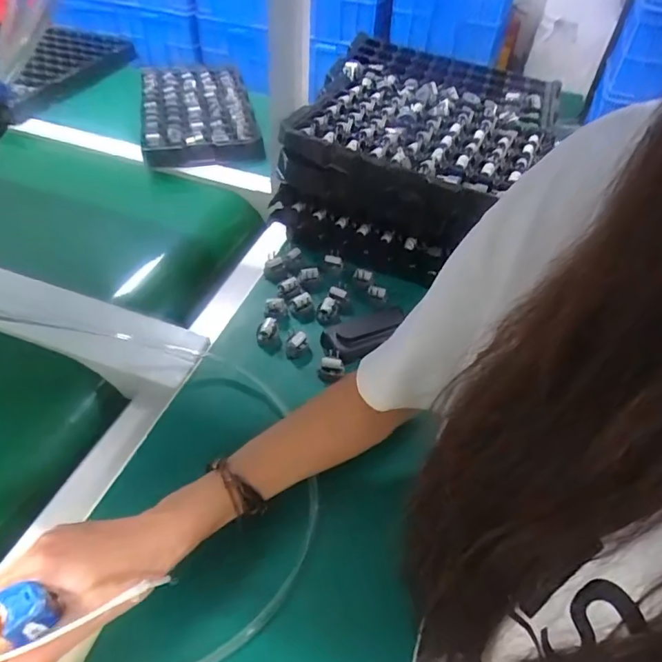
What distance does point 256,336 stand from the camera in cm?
60.1

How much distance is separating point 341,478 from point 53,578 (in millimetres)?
234

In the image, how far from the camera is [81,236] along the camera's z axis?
0.908m

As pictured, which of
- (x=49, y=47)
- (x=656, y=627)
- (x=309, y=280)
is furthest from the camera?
(x=49, y=47)

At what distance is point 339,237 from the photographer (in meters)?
0.688

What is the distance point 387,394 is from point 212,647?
9.53 inches

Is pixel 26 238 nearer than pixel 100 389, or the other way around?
pixel 100 389

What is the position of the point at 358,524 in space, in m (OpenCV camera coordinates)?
(0.024, 0.172, 0.451)

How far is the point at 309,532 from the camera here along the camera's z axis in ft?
1.436

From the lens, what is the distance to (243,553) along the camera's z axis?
0.432 meters

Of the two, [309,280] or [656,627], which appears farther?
[309,280]

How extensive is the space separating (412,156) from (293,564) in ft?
1.559

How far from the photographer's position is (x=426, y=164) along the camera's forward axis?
615mm

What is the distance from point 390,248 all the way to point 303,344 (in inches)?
7.54

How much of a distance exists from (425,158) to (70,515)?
546 mm

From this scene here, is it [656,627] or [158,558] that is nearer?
[656,627]

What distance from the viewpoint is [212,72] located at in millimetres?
1059

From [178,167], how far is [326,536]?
0.668 meters

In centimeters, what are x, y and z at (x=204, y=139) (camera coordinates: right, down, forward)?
(-22.0, -33.2, 87.9)

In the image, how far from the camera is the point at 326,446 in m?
0.447

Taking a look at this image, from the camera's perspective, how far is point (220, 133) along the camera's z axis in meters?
0.906

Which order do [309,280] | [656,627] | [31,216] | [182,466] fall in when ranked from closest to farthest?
[656,627], [182,466], [309,280], [31,216]

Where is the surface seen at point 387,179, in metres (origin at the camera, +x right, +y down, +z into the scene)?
(0.069, -0.184, 0.614)
